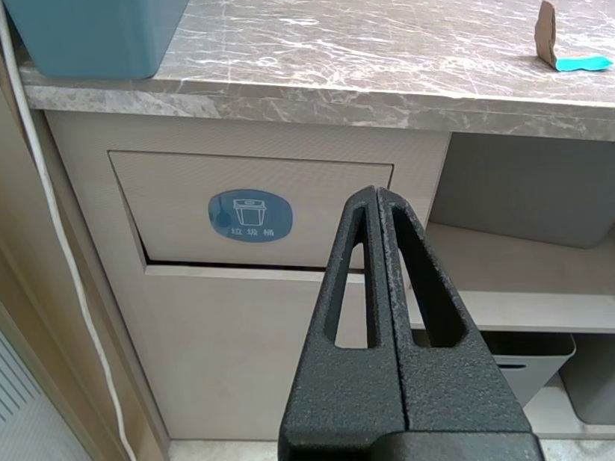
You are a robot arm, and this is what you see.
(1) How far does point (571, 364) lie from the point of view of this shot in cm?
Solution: 108.2 cm.
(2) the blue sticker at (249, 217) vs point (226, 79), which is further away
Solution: The blue sticker at (249, 217).
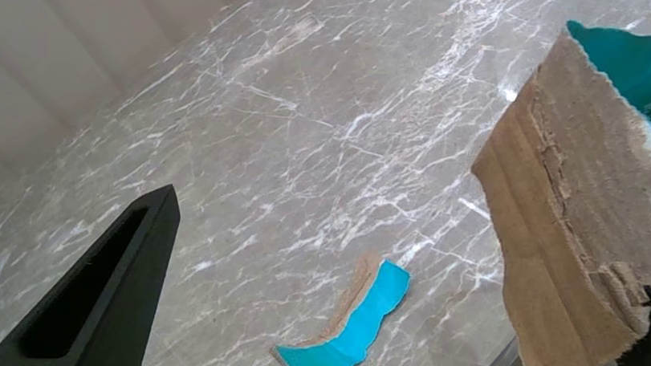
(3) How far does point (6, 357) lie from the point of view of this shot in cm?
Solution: 7.2 cm.
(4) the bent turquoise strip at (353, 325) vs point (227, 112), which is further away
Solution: Point (227, 112).
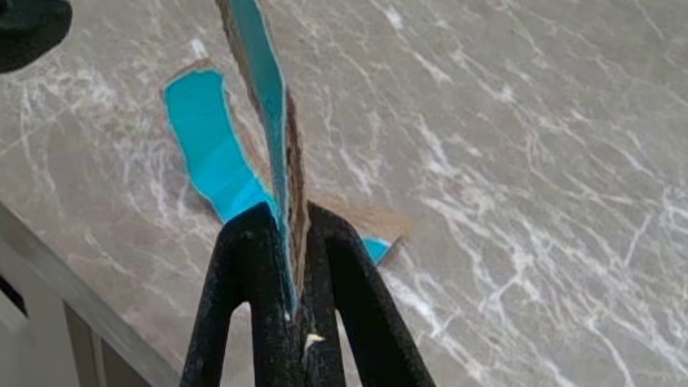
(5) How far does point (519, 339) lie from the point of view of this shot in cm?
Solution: 34.0 cm.
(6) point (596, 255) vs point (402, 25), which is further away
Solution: Point (402, 25).
